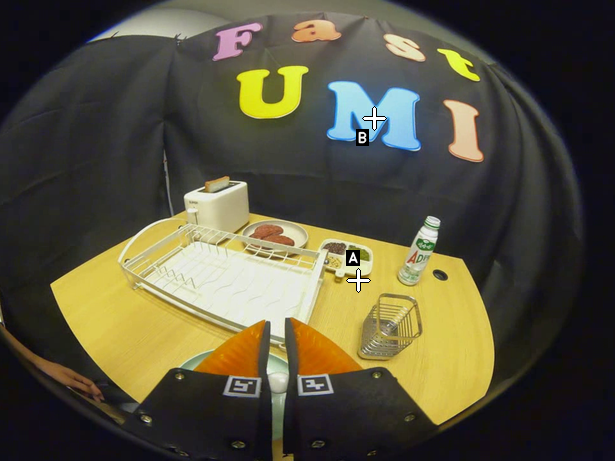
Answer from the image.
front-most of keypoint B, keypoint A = keypoint A
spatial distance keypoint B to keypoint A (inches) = 24.9
